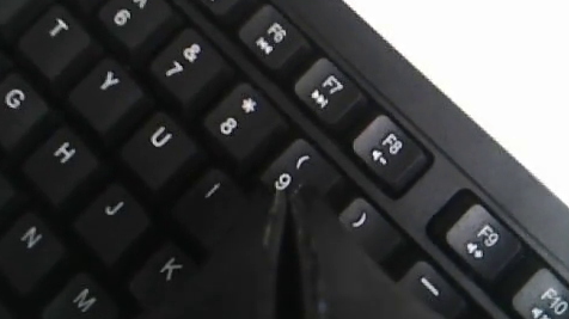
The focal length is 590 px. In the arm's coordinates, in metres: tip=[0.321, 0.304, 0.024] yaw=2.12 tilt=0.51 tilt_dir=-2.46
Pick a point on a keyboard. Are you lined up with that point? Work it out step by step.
Keyboard: pixel (124, 62)
Where the gripper would land: (288, 253)
Error right in the picture ≈ -0.041 m
Error up in the picture ≈ 0.045 m
Picture right, in the arm's axes = (cos(yaw), sin(yaw)) = (cos(2.12), sin(2.12)) = (-0.522, 0.853)
Picture up, in the arm's axes = (-sin(yaw), cos(yaw)) = (-0.853, -0.522)
Move = error right · picture right + error up · picture up = -0.041 · (-0.522, 0.853) + 0.045 · (-0.853, -0.522) = (-0.017, -0.058) m
Target = tip + move = (0.321, 0.304) + (-0.017, -0.058) = (0.304, 0.246) m
Distance to move = √((-0.017)² + (-0.058)²) = 0.060 m
Lined up (within 0.02 m)? 0.060 ≥ 0.02, so no
